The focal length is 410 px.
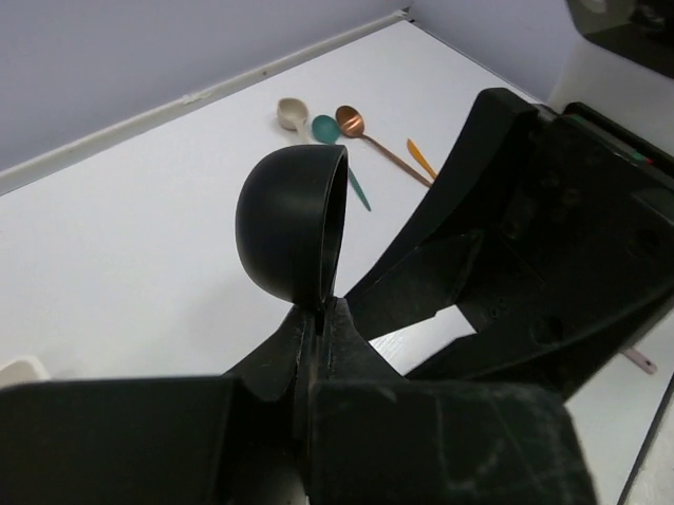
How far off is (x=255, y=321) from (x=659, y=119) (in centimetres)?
38.5

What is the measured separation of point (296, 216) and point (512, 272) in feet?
0.316

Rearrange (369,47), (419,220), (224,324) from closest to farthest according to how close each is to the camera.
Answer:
(419,220), (224,324), (369,47)

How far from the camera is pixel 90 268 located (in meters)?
0.445

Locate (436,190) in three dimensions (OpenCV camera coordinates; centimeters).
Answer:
(3.8, -2.3, 15.6)

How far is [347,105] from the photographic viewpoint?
0.627 m

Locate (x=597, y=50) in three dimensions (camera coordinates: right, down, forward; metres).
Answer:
(0.078, -0.060, 0.123)

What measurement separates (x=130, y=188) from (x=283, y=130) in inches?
8.94

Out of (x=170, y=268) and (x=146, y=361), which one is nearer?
(x=146, y=361)

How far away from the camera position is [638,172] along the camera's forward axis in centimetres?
10.9

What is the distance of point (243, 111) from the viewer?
2.039ft

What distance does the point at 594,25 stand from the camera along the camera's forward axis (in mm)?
121

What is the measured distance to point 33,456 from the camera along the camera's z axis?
1.19 inches

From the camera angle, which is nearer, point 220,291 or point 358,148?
point 220,291

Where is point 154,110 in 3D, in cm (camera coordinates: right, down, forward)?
(-26.5, -20.6, 60.2)

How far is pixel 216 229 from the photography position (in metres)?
0.497

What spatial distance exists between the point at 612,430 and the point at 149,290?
0.512m

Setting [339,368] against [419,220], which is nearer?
[339,368]

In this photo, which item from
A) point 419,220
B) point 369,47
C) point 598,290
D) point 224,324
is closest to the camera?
point 598,290

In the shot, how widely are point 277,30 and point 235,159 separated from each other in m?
0.265

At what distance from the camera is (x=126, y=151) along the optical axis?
1.785 ft

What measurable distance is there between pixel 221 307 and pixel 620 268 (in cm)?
39.4

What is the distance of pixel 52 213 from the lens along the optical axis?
0.476m
